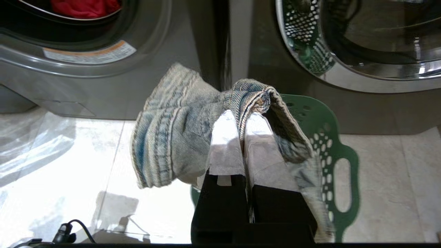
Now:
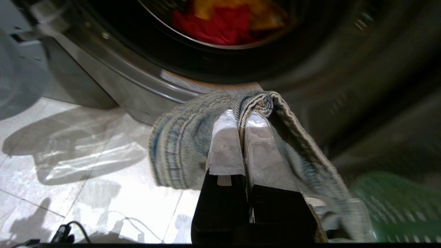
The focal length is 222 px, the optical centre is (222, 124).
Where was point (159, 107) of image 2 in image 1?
[62, 88]
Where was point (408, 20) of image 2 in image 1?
out of view
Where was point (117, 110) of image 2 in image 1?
[38, 110]
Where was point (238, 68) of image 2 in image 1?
[105, 31]
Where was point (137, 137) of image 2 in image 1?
[62, 130]
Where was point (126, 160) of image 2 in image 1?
[54, 153]
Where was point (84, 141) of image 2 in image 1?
[8, 147]
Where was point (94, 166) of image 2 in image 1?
[23, 167]
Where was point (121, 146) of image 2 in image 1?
[47, 142]
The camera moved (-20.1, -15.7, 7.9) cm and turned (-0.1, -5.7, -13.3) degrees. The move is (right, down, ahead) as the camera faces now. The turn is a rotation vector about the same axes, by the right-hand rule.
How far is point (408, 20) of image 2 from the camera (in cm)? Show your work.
In image 1: out of view, so can't triangulate
Depth ≈ 23.9 cm
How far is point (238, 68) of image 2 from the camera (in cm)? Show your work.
In image 1: (105, 31)
Lens distortion: small
Without the rotation = (105, 31) rotated by (0.1, 5.7, 13.3) degrees = (155, 13)
Shift in x = 155 − 238 = -83 px
Pixels from centre = 155 − 222 = -67 px
Depth = (focal length × move right − pixels from centre × move ahead) ÷ shift = (222 × (-20.1) − (-67) × 7.9) ÷ (-83) = (-4462.2 − (-529.3)) ÷ (-83) = -3932.9 ÷ (-83) = 47.4 cm
